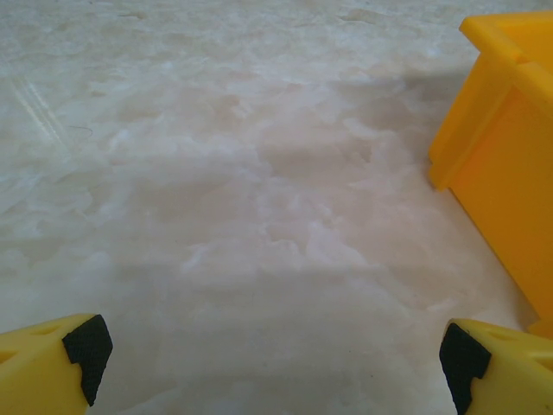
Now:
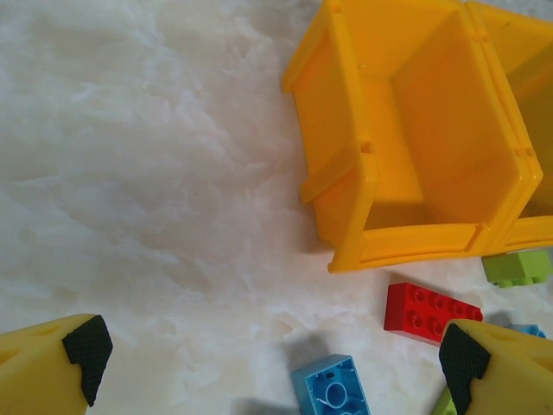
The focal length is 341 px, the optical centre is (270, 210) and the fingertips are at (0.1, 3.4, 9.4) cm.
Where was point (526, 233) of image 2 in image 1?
out of view
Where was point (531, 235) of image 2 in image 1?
out of view
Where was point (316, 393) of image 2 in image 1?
out of view
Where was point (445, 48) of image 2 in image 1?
out of view
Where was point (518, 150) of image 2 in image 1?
out of view
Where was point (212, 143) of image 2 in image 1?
[368, 287]
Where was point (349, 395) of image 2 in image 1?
out of view
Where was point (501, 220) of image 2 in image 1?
out of view
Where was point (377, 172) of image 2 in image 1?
out of view
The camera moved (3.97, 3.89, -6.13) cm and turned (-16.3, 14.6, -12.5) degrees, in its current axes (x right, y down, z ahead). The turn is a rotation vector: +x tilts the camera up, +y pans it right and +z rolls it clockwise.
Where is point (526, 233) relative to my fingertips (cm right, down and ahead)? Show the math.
Match in image 1: out of view, so can't triangulate
Depth by eye ≈ 25.0 cm
Right of the camera ≈ 19.0 cm
Down from the camera ≈ 1.7 cm
Offset = (right, down, depth) - fingertips = (19.0, 1.7, 25.0) - (0.1, 3.4, 9.4) = (18.9, -1.7, 15.6) cm
Between the fingers? no
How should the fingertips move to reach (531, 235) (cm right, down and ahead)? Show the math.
Match in image 1: out of view, so can't triangulate
Depth by eye ≈ 25.3 cm
Right of the camera ≈ 19.7 cm
Down from the camera ≈ 1.9 cm
Offset = (right, down, depth) - fingertips = (19.7, 1.9, 25.3) - (0.1, 3.4, 9.4) = (19.6, -1.5, 15.9) cm
Between the fingers? no
